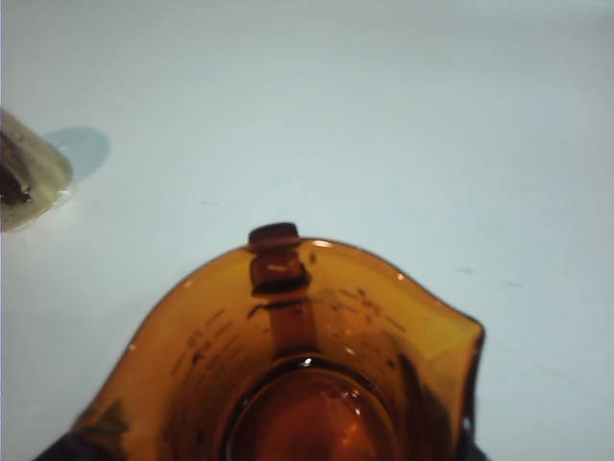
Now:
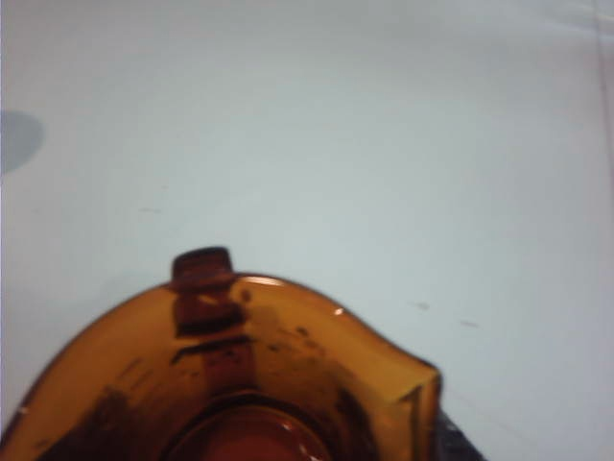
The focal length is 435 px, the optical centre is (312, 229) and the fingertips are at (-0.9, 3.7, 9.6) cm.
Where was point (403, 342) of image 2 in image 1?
[449, 302]
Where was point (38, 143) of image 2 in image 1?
[105, 152]
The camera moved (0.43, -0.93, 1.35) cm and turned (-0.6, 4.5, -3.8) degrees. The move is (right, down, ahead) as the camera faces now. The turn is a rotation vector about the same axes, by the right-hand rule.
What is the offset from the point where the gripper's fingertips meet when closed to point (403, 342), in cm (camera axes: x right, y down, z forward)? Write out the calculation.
In image 1: (449, 302)
Lens distortion: small
Corrected for the turn = (449, 302) rotated by (0.6, -4.5, 3.8) degrees = (407, 303)
Parallax in y = 303 - 342 = -39 px
Pixels from centre = 303 - 229 = 74 px
Depth = (focal length × move down - pixels from centre × move ahead) / parallax = (435 × (-0.93) - 74 × 1.35) / (-39) = (-404.55 - 99.9) / (-39) = -504.45 / (-39) = 12.9 cm
Right of the camera = (x - centre x) × depth / focal length = (403 - 312) × 12.9 / 435 = 2.7 cm
Down from the camera = (y - centre y) × depth / focal length = (342 - 229) × 12.9 / 435 = 3.4 cm
Offset = (right, down, depth) - fingertips = (2.7, 3.4, 12.9) - (-0.9, 3.7, 9.6) = (3.6, -0.3, 3.3) cm
Would the fingertips close on that exact spot? no
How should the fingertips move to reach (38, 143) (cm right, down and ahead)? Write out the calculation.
In image 1: (105, 152)
Lens distortion: small
Corrected for the turn = (105, 152) rotated by (0.6, -4.5, 3.8) degrees = (67, 129)
Parallax in x = 67 - 38 = 29 px
Pixels from centre = 67 - 312 = -245 px
Depth = (focal length × move right - pixels from centre × move ahead) / parallax = (435 × 0.43 - (-245) × 1.35) / 29 = (187.05 - (-330.75)) / 29 = 517.8 / 29 = 17.9 cm
Right of the camera = (x - centre x) × depth / focal length = (38 - 312) × 17.9 / 435 = -11.3 cm
Down from the camera = (y - centre y) × depth / focal length = (143 - 229) × 17.9 / 435 = -3.5 cm
Offset = (right, down, depth) - fingertips = (-11.3, -3.5, 17.9) - (-0.9, 3.7, 9.6) = (-10.4, -7.2, 8.3) cm
Would the fingertips close on that exact spot? no
